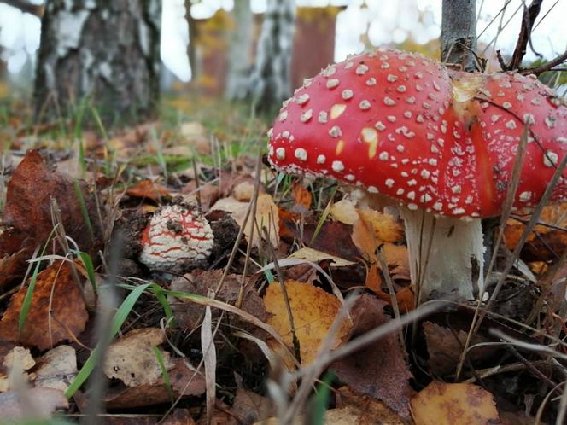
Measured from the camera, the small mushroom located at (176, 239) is 33.8 cm away.
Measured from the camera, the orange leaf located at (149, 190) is 42.8 cm away.
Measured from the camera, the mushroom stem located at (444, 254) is 32.3 cm away.
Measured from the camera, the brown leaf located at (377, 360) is 28.2 cm away.
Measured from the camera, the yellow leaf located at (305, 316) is 29.2 cm away.
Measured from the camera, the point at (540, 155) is 27.8 cm away.
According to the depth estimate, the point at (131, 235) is 34.1 cm from the camera.
